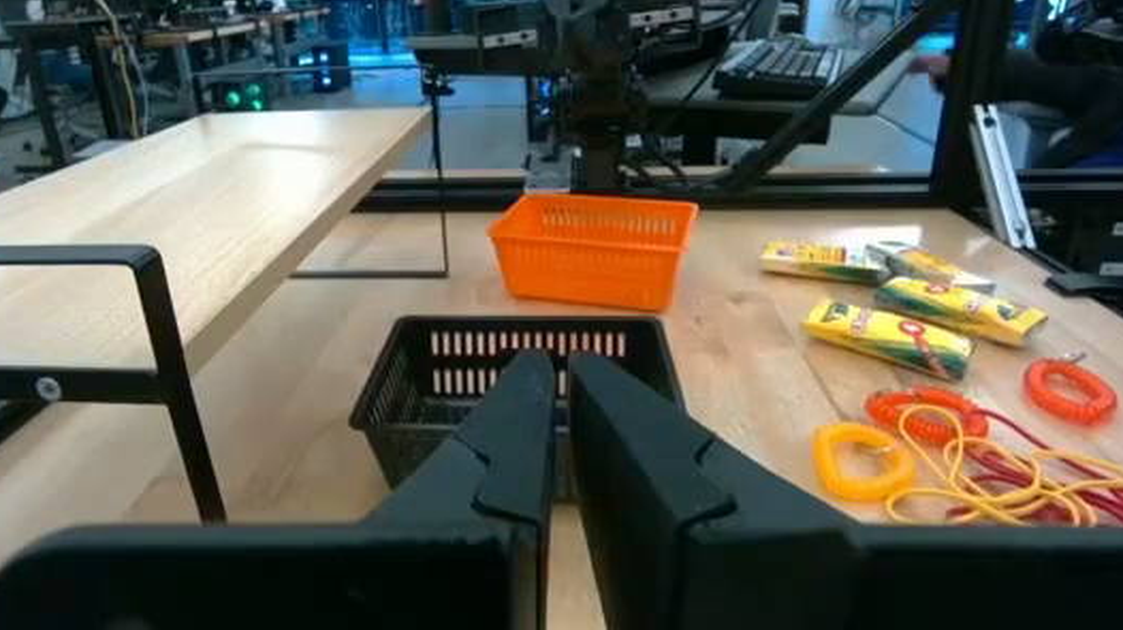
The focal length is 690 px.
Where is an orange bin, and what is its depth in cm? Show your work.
Position in the image: (592, 248)
Endpoints: (493, 239), (680, 258)
Size in pixels = sqrt((680 - 493)^2 + (258 - 239)^2) = 188 px
True size: about 14.4 cm
Distance from the camera = focal length * true size / size in pixels = 690 * 14.4 / 188 = 52.9 cm
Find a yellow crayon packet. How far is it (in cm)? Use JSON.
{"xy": [833, 263], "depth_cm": 56.7}
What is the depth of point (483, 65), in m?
0.603
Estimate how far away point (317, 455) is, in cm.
39.1
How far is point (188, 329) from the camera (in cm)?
21.7
